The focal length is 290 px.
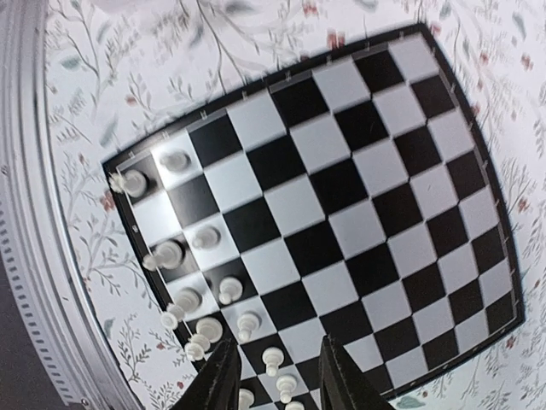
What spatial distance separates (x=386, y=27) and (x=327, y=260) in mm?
191

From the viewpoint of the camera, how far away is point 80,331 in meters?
0.229

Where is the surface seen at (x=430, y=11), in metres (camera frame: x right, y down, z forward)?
(0.138, -0.169, 0.193)

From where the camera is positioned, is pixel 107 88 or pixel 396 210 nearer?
pixel 396 210

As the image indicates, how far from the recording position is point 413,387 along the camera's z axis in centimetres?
19.3

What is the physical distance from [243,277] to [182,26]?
0.209 metres

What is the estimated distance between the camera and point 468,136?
0.181 m

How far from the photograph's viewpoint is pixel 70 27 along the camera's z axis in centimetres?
21.6

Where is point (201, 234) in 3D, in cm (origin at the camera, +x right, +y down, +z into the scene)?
(-5.0, 2.2, 19.7)

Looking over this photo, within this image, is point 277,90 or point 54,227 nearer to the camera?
point 277,90

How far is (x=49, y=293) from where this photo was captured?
229mm

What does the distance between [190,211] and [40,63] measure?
25.3 cm

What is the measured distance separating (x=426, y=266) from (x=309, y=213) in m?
0.096

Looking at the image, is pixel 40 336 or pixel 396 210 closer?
pixel 396 210

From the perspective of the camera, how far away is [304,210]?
0.630 feet

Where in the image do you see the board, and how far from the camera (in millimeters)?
(341, 196), 190 millimeters

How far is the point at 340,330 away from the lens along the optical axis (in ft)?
0.637

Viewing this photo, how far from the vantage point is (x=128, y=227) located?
0.663 ft
